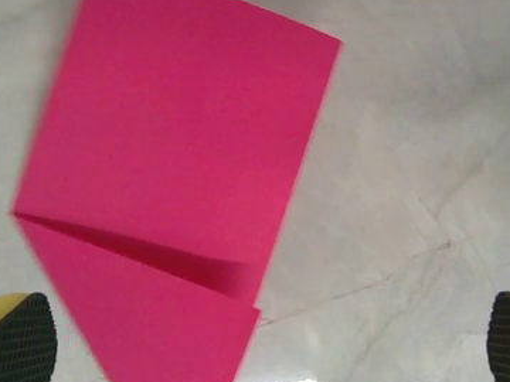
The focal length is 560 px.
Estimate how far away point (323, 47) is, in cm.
21.3
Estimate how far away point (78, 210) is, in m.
0.198
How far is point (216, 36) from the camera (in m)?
0.204
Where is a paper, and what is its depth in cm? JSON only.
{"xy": [177, 122], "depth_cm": 20.3}
